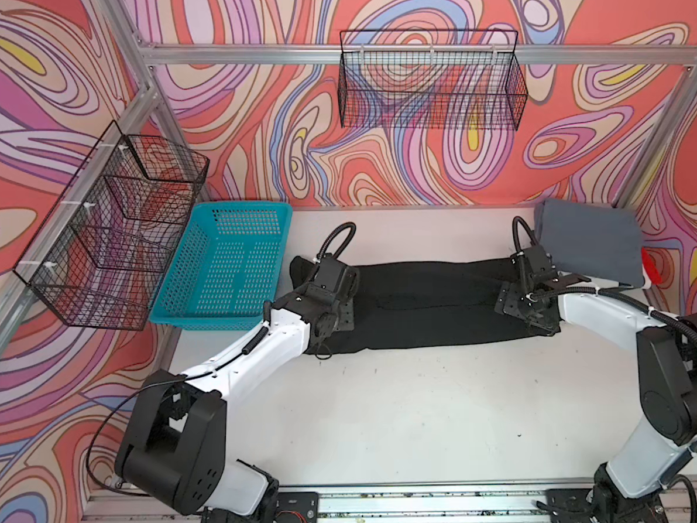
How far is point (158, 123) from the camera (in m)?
1.025
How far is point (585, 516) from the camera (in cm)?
74.2
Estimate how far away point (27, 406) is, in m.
0.647
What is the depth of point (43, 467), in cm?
67.2
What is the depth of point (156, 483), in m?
0.430
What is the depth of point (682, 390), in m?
0.482
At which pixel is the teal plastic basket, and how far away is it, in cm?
(221, 265), 111.2 cm
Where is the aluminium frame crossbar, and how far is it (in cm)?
(149, 53), 91.1 cm
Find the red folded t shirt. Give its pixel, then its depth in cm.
(650, 265), 113.0 cm
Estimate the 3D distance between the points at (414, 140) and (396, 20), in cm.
30.0
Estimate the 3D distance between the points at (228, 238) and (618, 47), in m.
1.052
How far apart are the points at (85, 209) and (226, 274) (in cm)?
40.1
